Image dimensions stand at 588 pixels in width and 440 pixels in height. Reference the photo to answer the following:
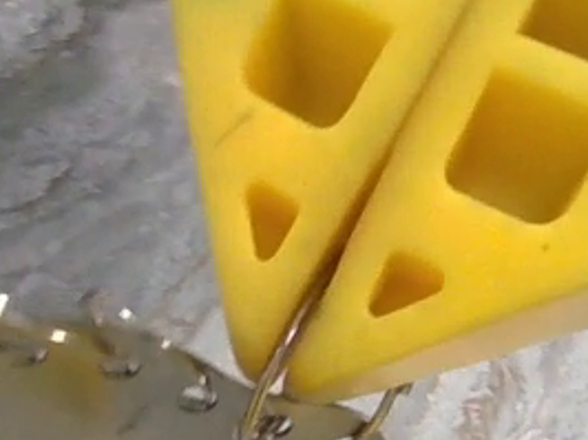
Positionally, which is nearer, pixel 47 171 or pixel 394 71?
pixel 394 71

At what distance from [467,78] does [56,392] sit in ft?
0.808

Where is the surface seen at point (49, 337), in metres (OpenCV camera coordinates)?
(-0.088, 0.042, 0.303)

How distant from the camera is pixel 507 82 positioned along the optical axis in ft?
0.241

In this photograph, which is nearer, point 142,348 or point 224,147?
point 224,147

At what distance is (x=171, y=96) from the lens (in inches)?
16.00

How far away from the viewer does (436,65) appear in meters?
0.074

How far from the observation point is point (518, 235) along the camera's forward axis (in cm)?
7.2

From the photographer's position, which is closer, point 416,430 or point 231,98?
point 231,98

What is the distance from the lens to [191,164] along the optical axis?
0.377 meters

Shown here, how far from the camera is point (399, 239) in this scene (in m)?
0.075

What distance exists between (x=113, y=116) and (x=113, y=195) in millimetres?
51

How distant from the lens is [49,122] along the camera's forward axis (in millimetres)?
380

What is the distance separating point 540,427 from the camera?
0.316m

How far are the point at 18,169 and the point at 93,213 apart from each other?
1.60 inches

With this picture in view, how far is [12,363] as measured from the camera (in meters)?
0.293

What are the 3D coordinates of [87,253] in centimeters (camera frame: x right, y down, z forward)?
(-8.1, 1.3, 33.3)

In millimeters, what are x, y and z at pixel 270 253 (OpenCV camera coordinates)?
(-2, 3, 79)

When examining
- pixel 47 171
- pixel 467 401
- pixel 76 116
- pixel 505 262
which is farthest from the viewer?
pixel 76 116

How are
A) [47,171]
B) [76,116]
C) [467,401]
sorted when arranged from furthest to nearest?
1. [76,116]
2. [47,171]
3. [467,401]

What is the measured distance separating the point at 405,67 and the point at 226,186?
1.8cm
